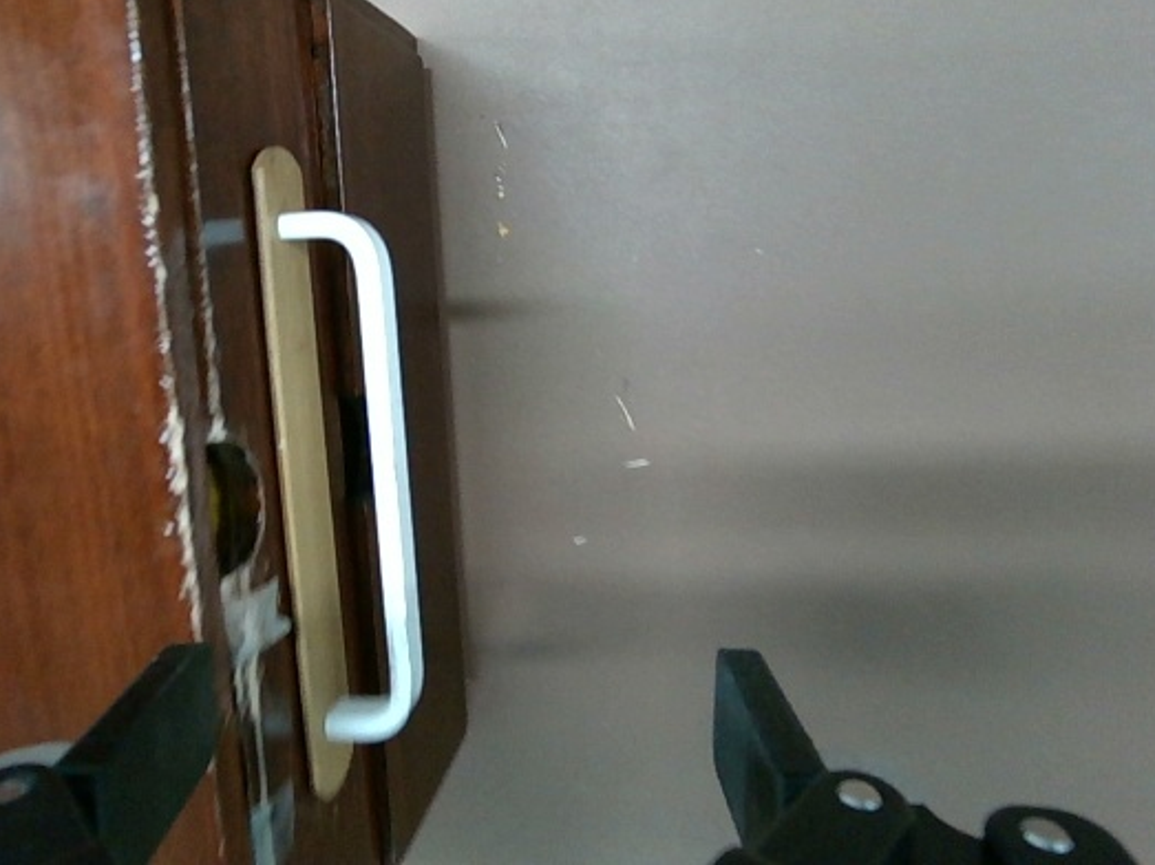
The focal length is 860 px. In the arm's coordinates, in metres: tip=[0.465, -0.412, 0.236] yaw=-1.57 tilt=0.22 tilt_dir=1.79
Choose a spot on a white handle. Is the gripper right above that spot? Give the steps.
White handle: at (383, 468)
Where the gripper would land: (609, 408)
Offset right in the picture ≈ -0.050 m
Offset up in the picture ≈ 0.014 m (as if seen from straight overhead; perspective puts the point's pixel below the landing spot)
Picture right, in the arm's axes = (cos(yaw), sin(yaw)) = (cos(-1.57), sin(-1.57)) = (0.001, -1.000)
Picture up, in the arm's axes = (-sin(yaw), cos(yaw)) = (1.000, 0.001)
Move = offset right · picture right + offset up · picture up = -0.050 · (0.001, -1.000) + 0.014 · (1.000, 0.001) = (0.014, 0.050) m
Target = tip + move = (0.465, -0.412) + (0.014, 0.050) = (0.479, -0.362) m
Distance to move = √(0.014² + 0.050²) = 0.052 m
Lined up (within 0.02 m)? 0.052 ≥ 0.02, so no
